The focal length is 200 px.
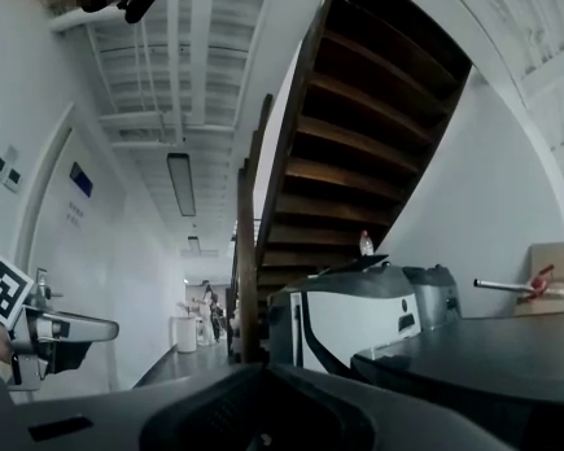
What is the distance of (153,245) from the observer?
8.486 feet

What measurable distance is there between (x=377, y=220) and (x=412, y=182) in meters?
0.475

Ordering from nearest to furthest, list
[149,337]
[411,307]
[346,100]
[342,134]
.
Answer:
1. [411,307]
2. [346,100]
3. [342,134]
4. [149,337]

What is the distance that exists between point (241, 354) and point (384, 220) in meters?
1.814

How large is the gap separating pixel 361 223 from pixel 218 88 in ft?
5.483

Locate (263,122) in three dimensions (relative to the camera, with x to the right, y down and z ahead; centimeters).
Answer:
(-13.1, -80.6, 148.7)

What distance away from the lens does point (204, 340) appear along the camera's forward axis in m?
3.981

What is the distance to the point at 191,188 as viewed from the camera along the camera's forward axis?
209.9 cm

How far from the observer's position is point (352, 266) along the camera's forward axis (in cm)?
77.9

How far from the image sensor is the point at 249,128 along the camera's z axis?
1637mm

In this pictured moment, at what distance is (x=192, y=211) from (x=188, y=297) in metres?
3.024

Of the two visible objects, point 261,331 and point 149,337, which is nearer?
point 261,331

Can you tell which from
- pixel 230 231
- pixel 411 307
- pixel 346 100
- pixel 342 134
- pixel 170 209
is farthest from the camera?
pixel 230 231

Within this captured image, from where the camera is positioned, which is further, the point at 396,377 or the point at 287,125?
the point at 287,125

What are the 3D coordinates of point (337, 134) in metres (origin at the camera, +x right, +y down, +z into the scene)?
(0.367, -0.612, 1.271)

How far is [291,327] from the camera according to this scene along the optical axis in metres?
0.773

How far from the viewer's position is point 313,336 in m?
0.661

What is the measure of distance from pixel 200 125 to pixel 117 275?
1.542m

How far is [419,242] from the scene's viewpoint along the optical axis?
154.2cm

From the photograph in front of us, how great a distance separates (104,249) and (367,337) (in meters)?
1.918

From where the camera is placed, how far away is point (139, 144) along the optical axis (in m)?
1.448

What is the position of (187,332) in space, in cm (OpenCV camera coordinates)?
(-200.8, 219.6, 340.9)

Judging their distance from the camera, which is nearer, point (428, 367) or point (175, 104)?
point (428, 367)
